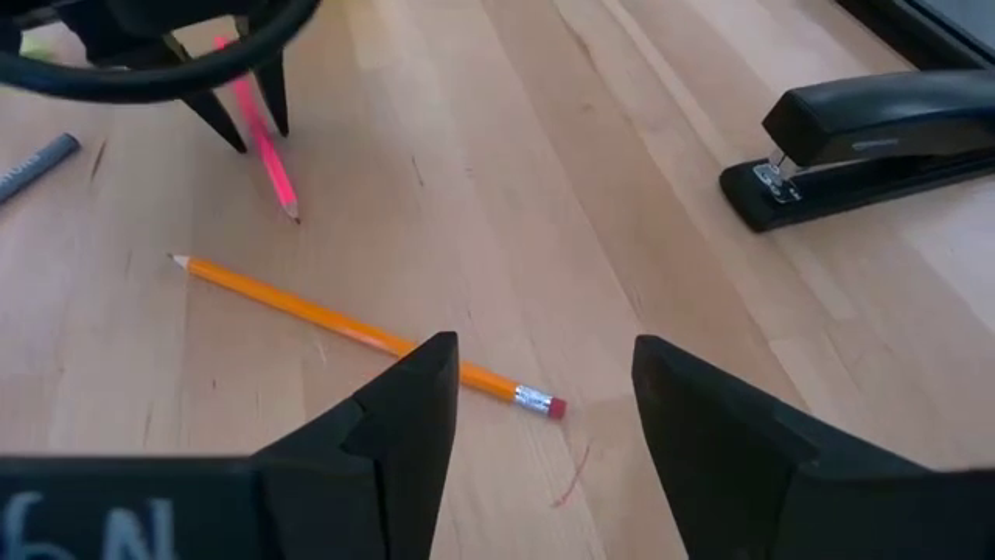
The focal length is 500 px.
To centre the black stapler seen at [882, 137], which direction would be counterproductive to pan, left or right?
[A] left
[B] right
=> [A]
If the photo were mistakenly rotated 180 degrees and then flipped top-to-bottom, which side of centre would the black stapler be on, right or left?
[A] left
[B] right
=> [A]
